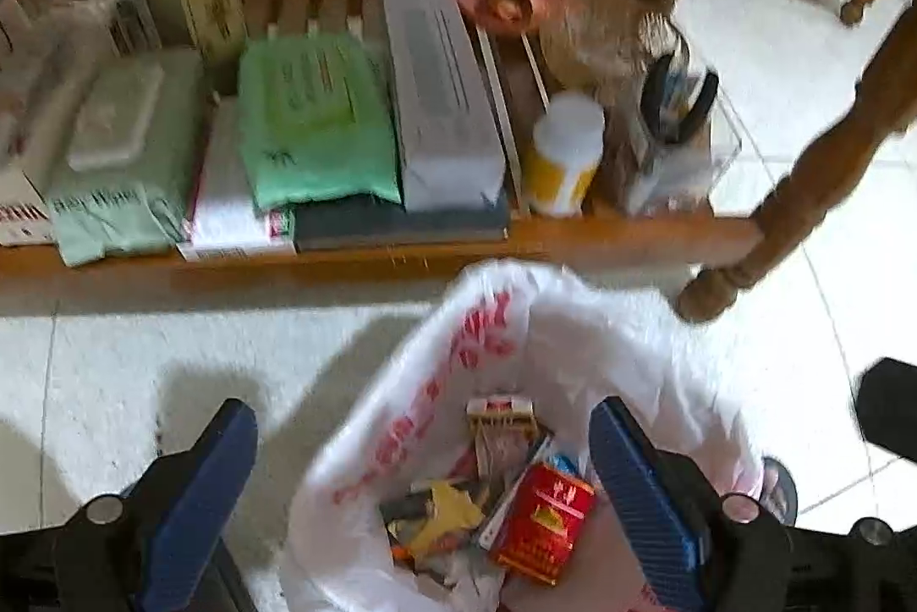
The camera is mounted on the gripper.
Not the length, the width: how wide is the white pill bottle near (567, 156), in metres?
0.049 metres

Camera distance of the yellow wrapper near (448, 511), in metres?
0.328 metres

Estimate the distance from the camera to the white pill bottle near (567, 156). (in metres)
0.324 metres

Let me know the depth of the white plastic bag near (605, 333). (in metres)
0.289 metres

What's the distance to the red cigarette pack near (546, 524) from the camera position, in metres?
0.353 metres

